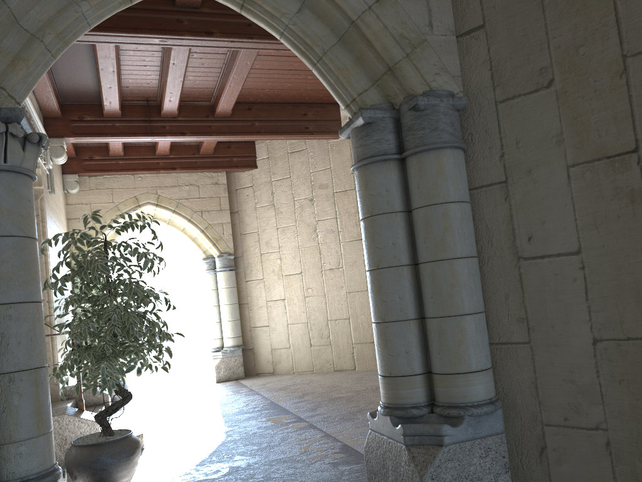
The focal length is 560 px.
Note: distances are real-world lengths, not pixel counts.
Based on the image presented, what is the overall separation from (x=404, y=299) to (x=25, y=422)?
149 cm

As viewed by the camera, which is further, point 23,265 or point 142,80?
point 142,80

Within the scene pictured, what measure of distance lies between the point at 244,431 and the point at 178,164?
14.6 ft

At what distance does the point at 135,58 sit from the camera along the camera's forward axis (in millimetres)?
5056

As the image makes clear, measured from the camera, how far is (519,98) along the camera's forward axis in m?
2.29

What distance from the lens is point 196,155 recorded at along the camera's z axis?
7.69 meters

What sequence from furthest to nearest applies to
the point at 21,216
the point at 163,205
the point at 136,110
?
the point at 163,205
the point at 136,110
the point at 21,216

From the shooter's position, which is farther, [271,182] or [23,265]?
[271,182]

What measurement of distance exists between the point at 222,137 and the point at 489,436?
5.00 meters

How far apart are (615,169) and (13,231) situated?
218cm

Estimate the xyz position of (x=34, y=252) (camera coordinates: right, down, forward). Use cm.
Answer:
(-103, -5, 200)

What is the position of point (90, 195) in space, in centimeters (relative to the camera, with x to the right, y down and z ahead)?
(-304, -94, 733)

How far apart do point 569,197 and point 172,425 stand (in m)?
3.98

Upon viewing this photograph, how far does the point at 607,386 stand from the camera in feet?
6.89

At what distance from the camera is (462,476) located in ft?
7.16

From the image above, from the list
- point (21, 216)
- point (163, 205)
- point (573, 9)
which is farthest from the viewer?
point (163, 205)

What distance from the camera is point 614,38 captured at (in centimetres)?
205

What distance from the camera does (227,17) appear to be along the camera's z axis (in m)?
4.09

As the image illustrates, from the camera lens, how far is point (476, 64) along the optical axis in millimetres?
2417

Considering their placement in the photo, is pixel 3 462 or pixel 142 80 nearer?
pixel 3 462

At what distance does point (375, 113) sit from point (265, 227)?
18.4 ft

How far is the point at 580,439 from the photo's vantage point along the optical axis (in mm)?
2171

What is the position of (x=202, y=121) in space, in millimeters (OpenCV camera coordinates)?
(-1339, -1637, 6257)
